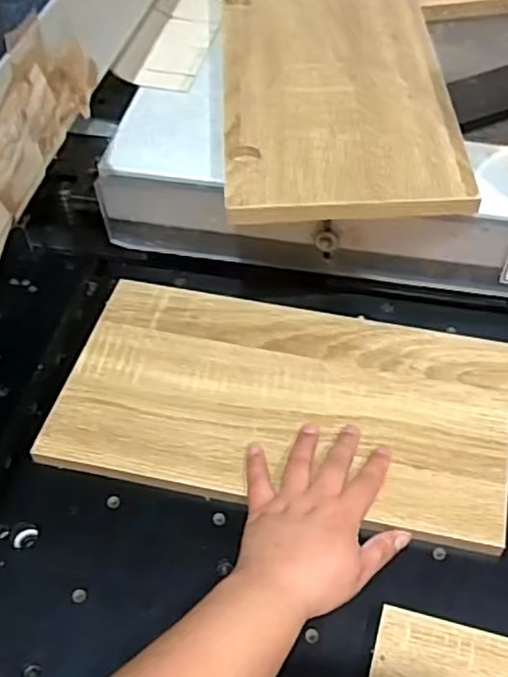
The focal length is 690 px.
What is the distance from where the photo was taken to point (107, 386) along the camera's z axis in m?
0.582

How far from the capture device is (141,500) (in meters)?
0.525

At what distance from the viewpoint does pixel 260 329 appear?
24.32 inches

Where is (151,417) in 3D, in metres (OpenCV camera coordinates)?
(-0.081, 0.068, 0.556)

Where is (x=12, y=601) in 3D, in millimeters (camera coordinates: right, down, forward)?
(-170, 190, 477)

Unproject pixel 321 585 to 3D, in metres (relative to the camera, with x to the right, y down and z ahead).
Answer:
(0.045, 0.163, 0.427)

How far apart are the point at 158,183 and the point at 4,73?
0.169 metres

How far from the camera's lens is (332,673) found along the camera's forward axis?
42.4 cm

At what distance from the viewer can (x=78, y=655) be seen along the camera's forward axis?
0.449m

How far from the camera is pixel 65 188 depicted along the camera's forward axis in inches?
28.41

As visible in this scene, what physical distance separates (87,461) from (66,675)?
15.9 centimetres

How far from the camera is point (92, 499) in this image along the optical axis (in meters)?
0.530

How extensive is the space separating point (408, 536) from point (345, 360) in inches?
6.59

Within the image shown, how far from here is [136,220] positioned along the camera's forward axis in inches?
25.20

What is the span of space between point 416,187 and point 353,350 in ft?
0.464

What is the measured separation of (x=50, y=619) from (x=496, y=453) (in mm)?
352

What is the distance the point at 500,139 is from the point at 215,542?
16.97 inches

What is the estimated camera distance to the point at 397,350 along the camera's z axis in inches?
23.14
